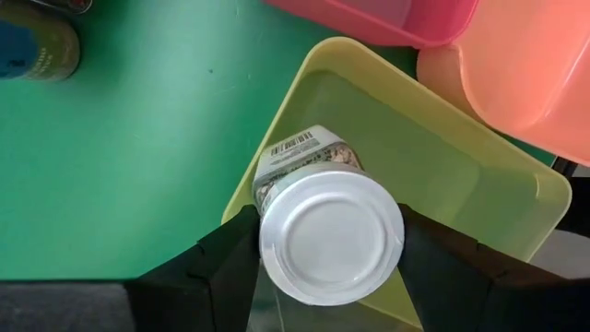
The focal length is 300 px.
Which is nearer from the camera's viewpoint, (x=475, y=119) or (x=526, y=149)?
(x=475, y=119)

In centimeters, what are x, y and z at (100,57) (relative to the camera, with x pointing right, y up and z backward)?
(-13.1, 7.3, -19.5)

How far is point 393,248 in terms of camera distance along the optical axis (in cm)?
9.3

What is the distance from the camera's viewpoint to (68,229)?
223 mm

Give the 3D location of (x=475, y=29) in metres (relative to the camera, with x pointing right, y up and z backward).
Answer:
(0.129, 0.101, -0.214)

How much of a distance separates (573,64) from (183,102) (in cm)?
29.4

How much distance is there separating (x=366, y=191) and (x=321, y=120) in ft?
0.452

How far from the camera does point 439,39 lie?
155 millimetres

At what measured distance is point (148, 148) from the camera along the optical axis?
0.214 meters

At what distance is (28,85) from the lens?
194 millimetres

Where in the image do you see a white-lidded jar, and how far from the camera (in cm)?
[330,231], 9.2 cm

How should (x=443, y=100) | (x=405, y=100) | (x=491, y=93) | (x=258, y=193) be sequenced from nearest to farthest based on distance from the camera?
(x=258, y=193)
(x=443, y=100)
(x=405, y=100)
(x=491, y=93)

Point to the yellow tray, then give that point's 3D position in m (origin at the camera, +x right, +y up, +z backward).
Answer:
[433,157], at (0.109, 0.009, -0.239)

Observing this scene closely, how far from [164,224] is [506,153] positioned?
24.5cm

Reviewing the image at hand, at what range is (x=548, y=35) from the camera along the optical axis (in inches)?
8.73

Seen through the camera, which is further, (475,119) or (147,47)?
(147,47)

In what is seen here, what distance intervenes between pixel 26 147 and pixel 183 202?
0.111 meters

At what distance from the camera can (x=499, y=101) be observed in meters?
0.231

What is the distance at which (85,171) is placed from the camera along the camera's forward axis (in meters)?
0.214
